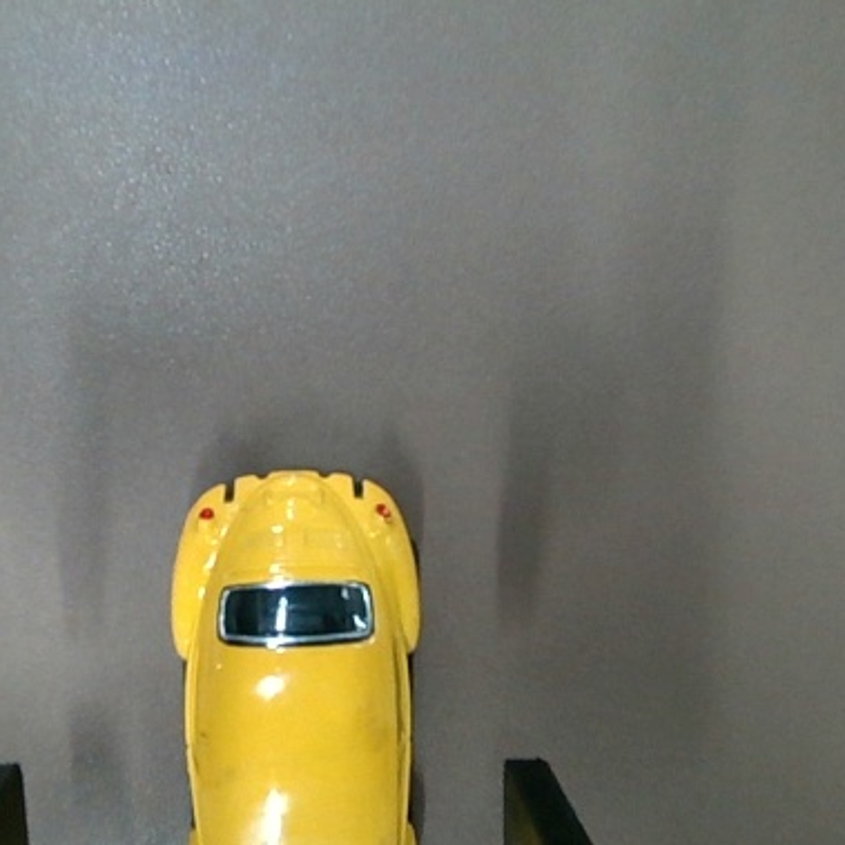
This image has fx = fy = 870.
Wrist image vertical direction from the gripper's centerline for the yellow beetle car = Up
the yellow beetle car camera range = 15.3 centimetres
